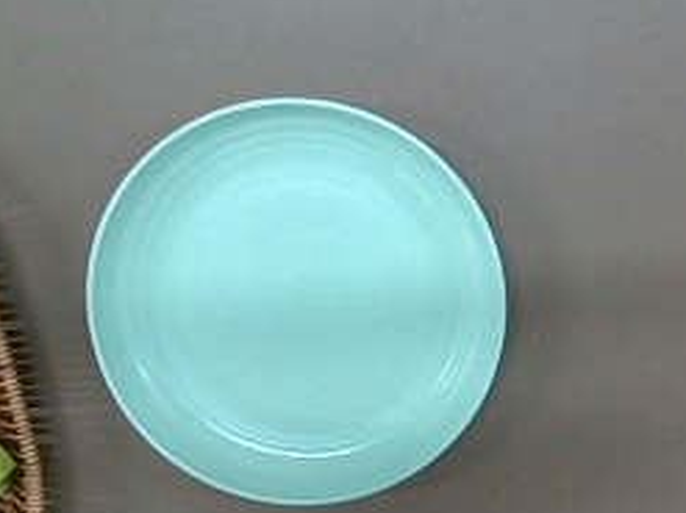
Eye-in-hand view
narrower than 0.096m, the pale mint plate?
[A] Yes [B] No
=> [B]
